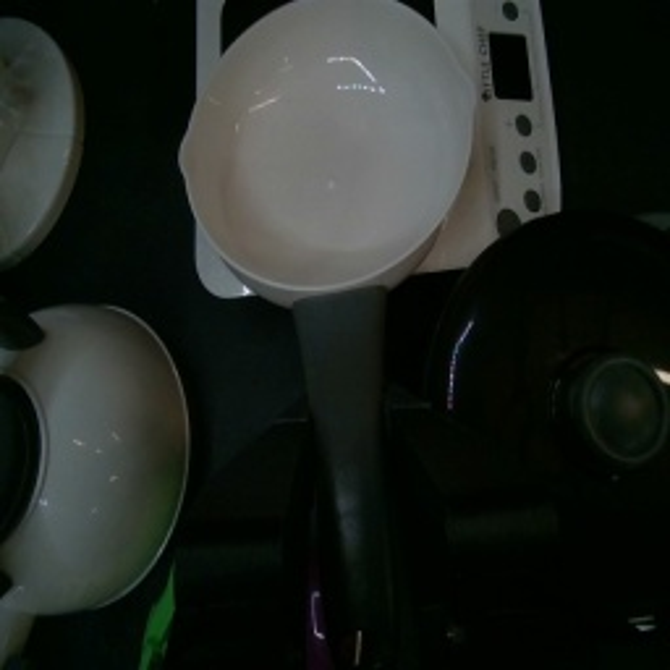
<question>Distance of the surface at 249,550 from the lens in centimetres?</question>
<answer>7.0 cm</answer>
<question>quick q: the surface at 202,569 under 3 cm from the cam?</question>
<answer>No</answer>
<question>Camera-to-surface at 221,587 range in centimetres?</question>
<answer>6.9 cm</answer>
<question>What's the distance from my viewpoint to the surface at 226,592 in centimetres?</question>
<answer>6.9 cm</answer>
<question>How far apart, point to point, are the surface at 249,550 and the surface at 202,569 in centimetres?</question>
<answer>0.8 cm</answer>
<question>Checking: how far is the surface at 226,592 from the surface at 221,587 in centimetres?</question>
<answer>0.1 cm</answer>
